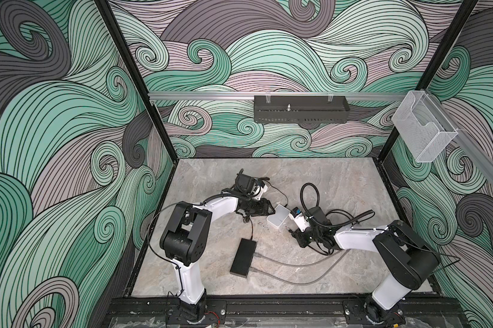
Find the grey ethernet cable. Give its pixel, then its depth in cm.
(257, 255), 87.3 cm
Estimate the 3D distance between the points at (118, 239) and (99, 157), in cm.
31.5
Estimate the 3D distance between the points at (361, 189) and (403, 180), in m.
0.21
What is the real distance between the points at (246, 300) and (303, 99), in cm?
85.3
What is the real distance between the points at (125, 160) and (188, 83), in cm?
42.0
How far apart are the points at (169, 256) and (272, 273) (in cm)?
44.0
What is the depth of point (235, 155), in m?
1.26
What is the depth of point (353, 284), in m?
0.82
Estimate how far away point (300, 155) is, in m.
1.28
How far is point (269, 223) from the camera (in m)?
0.97
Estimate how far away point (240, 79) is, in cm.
94.6
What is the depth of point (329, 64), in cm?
89.4
